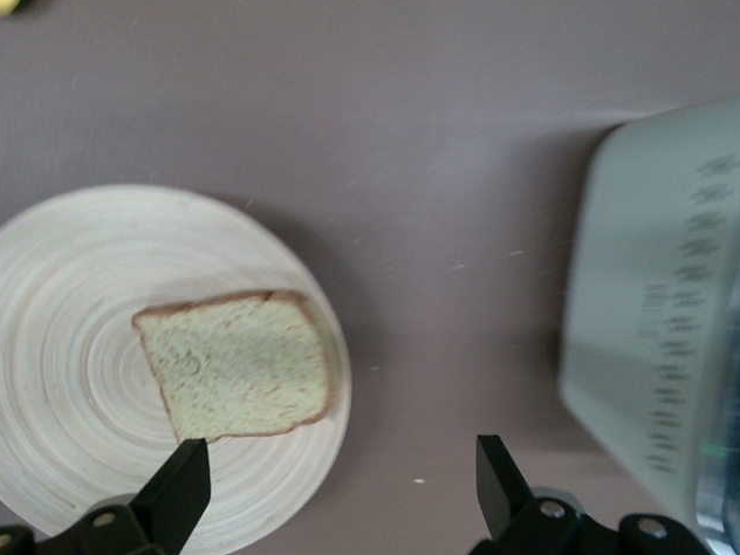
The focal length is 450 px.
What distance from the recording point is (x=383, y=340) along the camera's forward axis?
376 mm

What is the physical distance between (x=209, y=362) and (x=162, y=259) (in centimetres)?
8.3

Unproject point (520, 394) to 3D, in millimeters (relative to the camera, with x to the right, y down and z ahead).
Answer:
(129, 100, 385)

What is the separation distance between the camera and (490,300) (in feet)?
1.214

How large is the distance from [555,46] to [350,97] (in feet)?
0.517

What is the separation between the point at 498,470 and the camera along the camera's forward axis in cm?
12.3

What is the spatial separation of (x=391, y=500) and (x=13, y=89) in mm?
445

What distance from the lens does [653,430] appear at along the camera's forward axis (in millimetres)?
241

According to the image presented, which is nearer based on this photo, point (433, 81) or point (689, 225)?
point (689, 225)

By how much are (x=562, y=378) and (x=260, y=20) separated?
0.357 metres

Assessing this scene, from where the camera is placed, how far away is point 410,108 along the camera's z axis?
1.120ft

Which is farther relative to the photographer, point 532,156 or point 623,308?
point 532,156

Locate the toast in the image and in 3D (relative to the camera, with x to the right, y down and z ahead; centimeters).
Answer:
(241,365), at (-9.3, 6.4, 33.0)

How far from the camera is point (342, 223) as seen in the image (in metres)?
0.357

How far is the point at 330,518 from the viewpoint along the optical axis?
0.406 metres

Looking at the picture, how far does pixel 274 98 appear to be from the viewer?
1.110 ft

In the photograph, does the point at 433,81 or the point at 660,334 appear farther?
the point at 433,81

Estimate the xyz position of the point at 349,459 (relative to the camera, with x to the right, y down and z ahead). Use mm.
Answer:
(-18, 160, 395)
